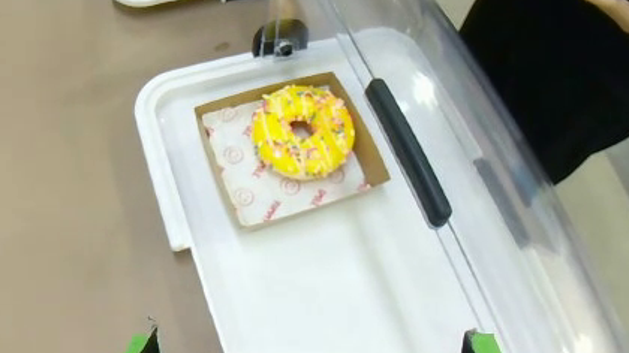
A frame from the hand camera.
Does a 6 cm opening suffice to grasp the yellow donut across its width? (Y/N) N
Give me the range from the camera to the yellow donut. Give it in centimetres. 48.0 cm
